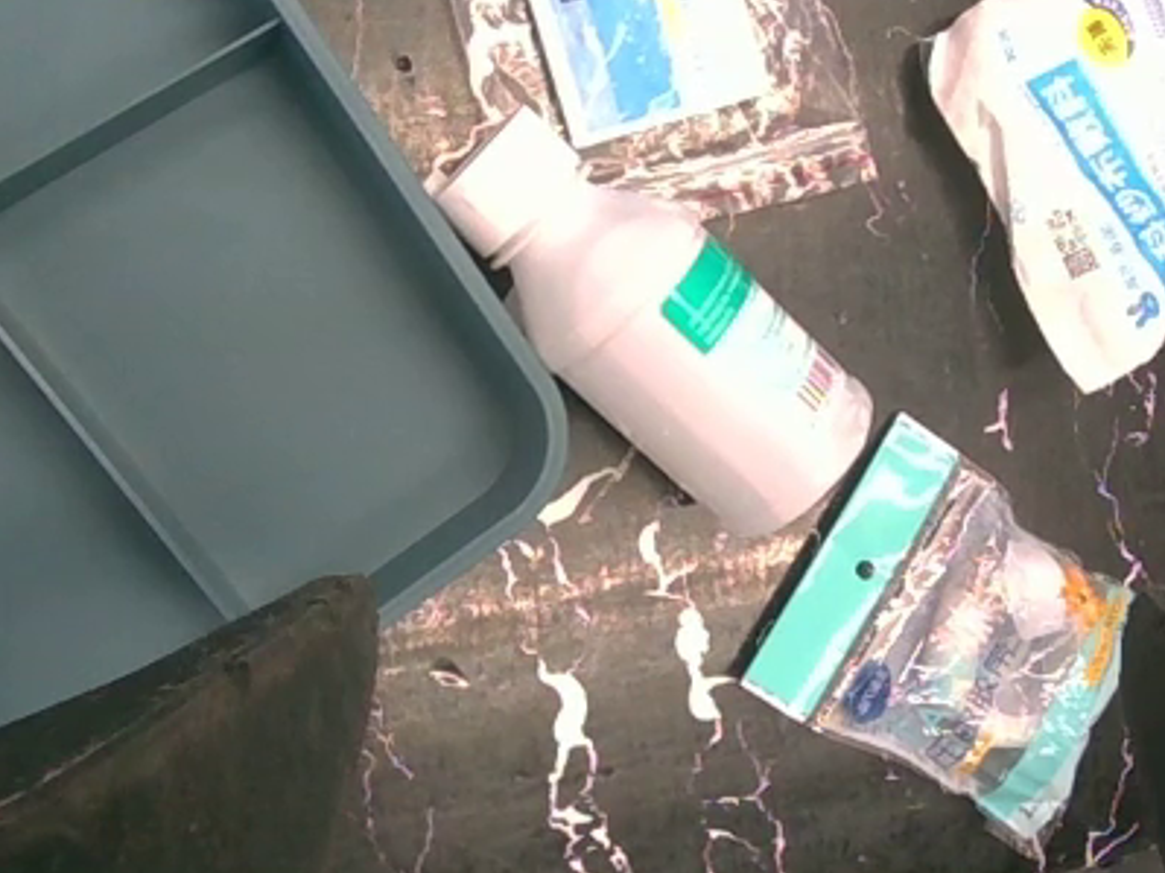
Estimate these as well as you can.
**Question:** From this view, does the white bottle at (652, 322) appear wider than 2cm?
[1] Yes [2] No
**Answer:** [1] Yes

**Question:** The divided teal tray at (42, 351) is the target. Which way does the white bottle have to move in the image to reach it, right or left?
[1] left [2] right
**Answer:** [1] left

